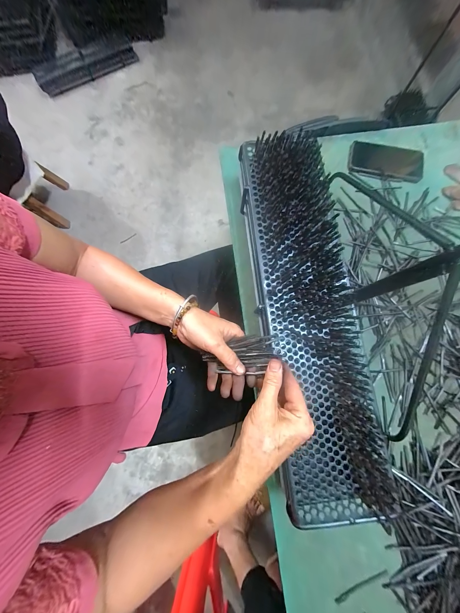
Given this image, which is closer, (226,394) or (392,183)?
(226,394)

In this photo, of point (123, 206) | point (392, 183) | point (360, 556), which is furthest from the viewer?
point (123, 206)

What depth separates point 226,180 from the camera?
17.89 inches

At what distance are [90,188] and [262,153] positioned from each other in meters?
1.296

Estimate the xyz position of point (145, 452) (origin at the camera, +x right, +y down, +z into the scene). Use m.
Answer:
(-0.395, 0.681, 0.929)

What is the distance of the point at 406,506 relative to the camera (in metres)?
0.329

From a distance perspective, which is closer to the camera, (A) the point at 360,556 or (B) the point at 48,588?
(B) the point at 48,588

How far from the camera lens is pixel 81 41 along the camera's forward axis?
129.9cm

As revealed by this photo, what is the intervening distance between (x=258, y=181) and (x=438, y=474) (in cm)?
60.2

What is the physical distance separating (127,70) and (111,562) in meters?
2.317

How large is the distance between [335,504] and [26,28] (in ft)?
8.708

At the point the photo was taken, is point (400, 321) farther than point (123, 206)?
No

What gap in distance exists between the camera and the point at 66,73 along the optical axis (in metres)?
1.373

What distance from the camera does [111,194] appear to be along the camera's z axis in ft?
3.759

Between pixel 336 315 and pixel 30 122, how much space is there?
2.186 metres

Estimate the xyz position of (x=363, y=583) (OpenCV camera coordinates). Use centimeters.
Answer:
(21.7, 45.0, 32.3)

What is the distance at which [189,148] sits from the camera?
3.926 ft

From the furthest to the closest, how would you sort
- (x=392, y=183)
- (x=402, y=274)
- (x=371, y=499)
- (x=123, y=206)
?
(x=123, y=206) → (x=392, y=183) → (x=371, y=499) → (x=402, y=274)

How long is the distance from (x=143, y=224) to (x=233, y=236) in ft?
2.920

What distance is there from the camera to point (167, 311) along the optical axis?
287mm

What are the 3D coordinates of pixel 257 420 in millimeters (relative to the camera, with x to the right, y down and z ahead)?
(29, 122, 213)

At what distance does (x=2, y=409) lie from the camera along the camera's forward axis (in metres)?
0.152

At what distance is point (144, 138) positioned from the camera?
1.246 m
